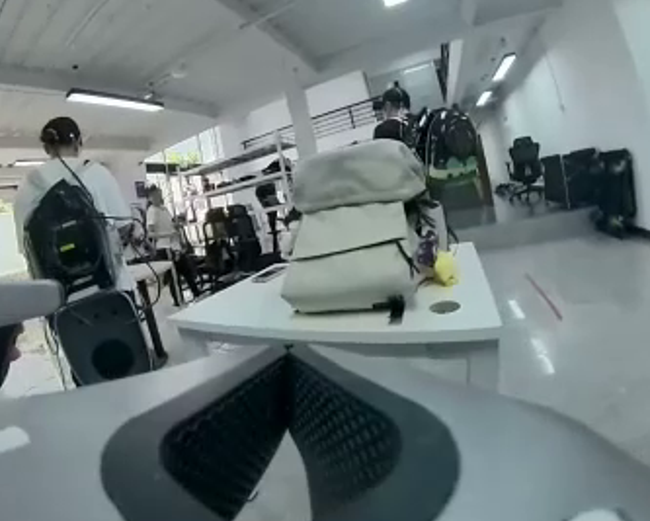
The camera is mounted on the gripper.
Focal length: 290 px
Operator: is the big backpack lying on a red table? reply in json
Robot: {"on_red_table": false, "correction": "the table is white"}
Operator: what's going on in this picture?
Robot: a gripper points toward a pale backpack on a white table in a bright indoor workspace, with a few people and office chairs in the background.
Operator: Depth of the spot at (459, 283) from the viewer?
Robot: 25.2 in
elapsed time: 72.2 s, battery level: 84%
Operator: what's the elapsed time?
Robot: the elapsed time is 72.2 s.
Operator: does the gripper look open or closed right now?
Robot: open, with tips touching or overlapping in view unclear
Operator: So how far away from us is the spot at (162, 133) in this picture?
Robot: 162.5 in
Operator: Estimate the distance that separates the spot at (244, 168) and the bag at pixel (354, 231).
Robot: 151.8 in
